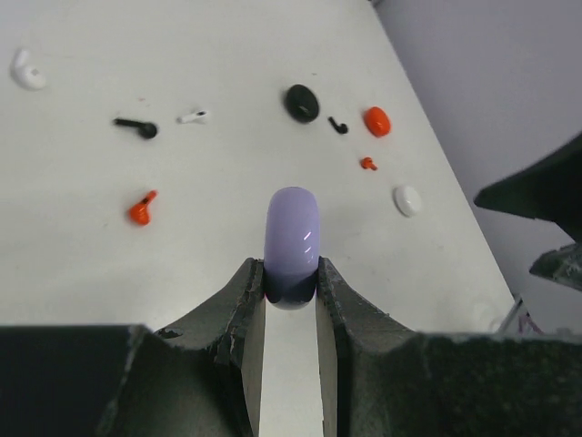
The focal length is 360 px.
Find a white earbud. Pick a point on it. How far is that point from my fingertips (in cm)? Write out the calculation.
Where the fingertips would meet: pixel (291, 265), depth: about 14.9 cm
White earbud: pixel (27, 75), depth: about 24.9 cm
Ahead = object depth - fingertip depth = 24.9 - 14.9 = 10.0 cm
Right of the fingertips: about -18.6 cm
Down from the fingertips: about -12.1 cm
Total distance = sqrt(ahead^2 + right^2 + down^2) = sqrt(10.0^2 + (-18.6)^2 + (-12.1)^2) = 24.3 cm
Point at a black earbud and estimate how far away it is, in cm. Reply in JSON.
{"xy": [146, 129], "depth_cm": 29.0}
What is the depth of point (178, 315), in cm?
26.1
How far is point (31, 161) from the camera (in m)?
0.234
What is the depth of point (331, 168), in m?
0.453
